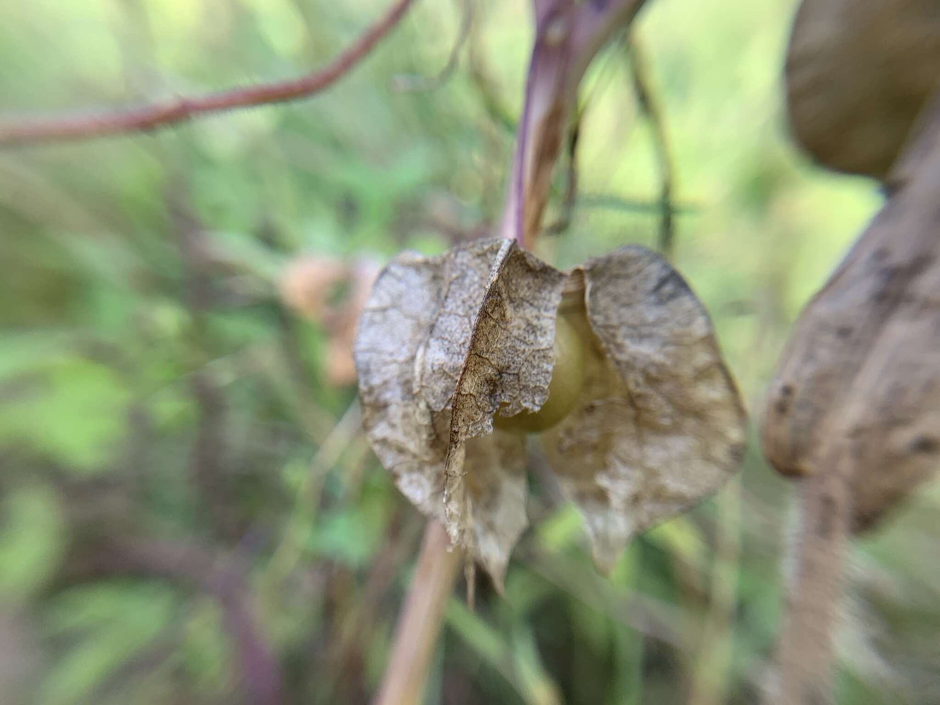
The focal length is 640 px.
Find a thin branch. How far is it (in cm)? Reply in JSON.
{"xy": [659, 142], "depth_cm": 5.5}
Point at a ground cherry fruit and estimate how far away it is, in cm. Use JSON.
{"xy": [556, 386], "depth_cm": 4.3}
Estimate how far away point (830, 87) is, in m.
0.05
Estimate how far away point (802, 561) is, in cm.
4.0
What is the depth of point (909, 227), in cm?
3.8
